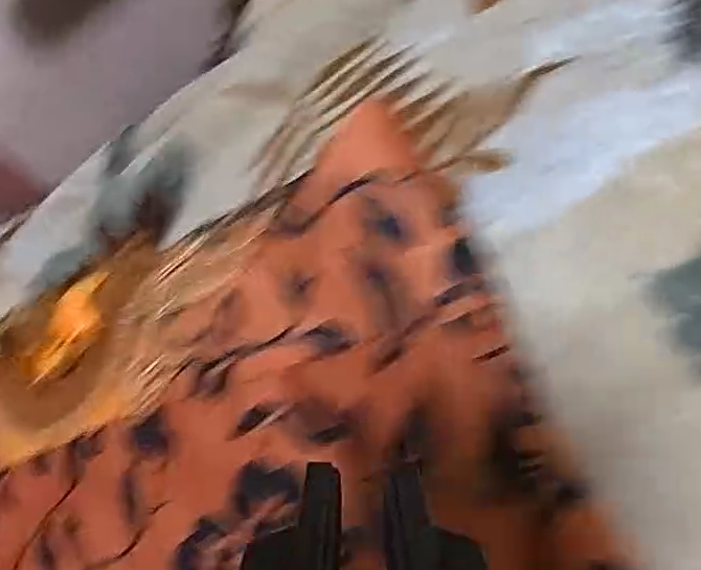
What's the range from the camera to point (181, 310), in mm? Just the number. 271
Can you measure point (577, 377) to point (273, 272), in mm? Just the number. 118
Please report the distance between the lens and point (208, 116). I need it in mm. Just the number. 355
Which one is closer to the lens, point (302, 63) or point (505, 363), in this image? point (505, 363)
checking depth order, point (287, 486) or point (273, 272) nearer the camera? point (287, 486)
Point (302, 63) to point (181, 310), how far, in mm? Just the number. 160
